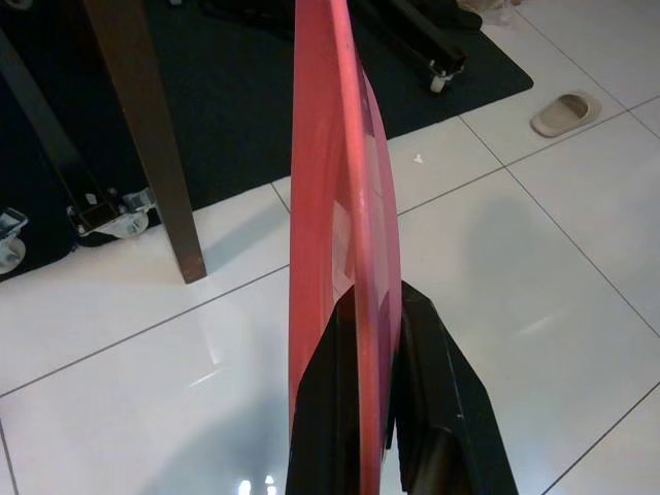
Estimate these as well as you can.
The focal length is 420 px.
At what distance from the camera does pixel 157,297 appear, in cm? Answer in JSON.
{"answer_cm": 72.7}
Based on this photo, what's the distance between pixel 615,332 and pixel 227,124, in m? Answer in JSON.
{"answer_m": 0.934}
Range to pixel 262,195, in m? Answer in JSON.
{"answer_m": 0.864}
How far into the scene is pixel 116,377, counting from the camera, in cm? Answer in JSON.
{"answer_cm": 65.7}
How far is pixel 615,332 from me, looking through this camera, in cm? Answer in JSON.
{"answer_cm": 83.8}
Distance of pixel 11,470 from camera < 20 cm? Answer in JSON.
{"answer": false}
